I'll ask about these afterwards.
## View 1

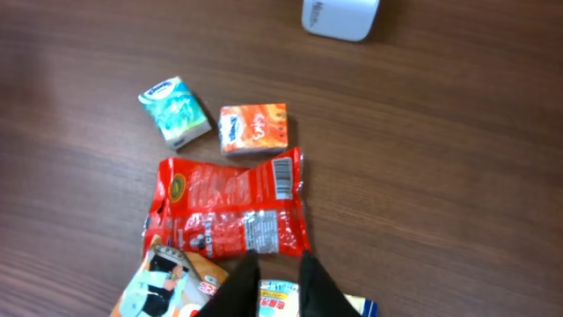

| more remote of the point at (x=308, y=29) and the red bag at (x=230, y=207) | The point at (x=308, y=29). |
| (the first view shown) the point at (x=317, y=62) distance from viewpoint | 37.6 cm. |
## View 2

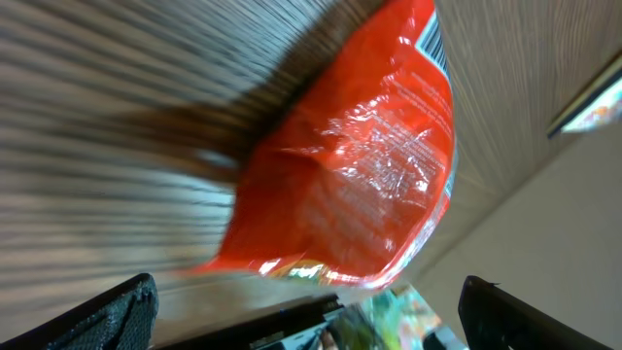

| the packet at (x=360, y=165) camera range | 12.0 cm. |
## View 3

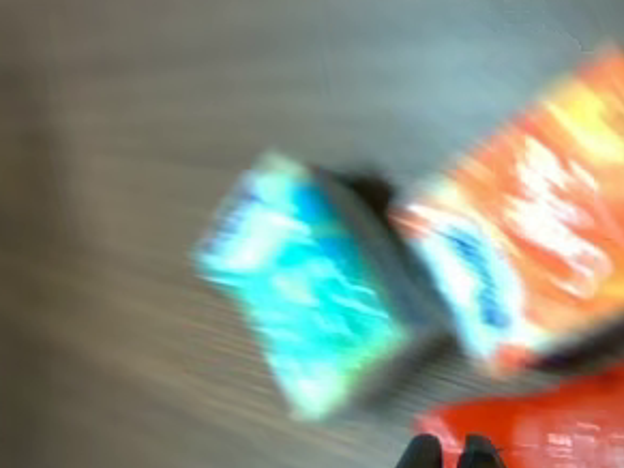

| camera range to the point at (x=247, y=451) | 27.7 cm. |
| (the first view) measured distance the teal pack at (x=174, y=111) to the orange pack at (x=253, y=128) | 9.2 cm. |
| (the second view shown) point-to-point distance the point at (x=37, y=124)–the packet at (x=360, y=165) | 10.2 cm. |
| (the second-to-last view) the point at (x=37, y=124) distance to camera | 8.9 cm. |
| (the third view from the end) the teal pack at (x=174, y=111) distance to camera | 31.7 cm. |
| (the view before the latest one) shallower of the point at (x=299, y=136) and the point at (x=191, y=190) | The point at (x=299, y=136). |
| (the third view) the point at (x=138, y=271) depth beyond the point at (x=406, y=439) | 10.8 cm. |
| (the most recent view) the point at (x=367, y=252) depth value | 20.3 cm. |
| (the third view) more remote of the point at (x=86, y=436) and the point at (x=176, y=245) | The point at (x=86, y=436). |
